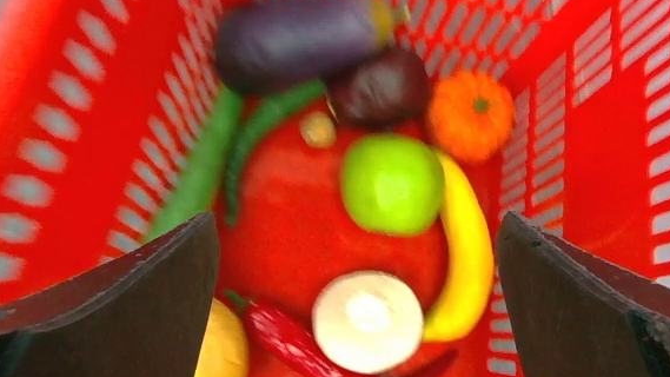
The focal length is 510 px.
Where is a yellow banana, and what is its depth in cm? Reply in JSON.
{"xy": [453, 315], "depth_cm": 37.9}
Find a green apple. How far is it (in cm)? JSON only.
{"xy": [391, 169], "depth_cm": 36.8}
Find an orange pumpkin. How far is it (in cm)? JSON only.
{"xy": [470, 110], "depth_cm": 41.7}
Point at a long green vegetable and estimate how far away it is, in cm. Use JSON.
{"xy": [197, 186], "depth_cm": 34.8}
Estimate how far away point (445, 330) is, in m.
0.379
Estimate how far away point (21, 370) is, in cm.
6.3
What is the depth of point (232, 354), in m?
0.323
